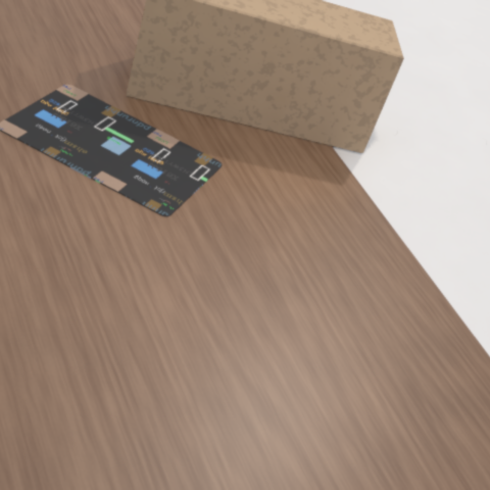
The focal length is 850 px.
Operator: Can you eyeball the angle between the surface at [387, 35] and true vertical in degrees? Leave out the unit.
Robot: 90
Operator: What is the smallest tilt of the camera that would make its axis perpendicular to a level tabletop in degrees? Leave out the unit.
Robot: 52
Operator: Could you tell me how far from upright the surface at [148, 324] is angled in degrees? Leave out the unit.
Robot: 90
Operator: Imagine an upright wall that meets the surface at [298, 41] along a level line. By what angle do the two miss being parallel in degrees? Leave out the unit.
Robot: 0
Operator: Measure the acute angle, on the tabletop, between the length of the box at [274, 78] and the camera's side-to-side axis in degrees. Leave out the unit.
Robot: 0
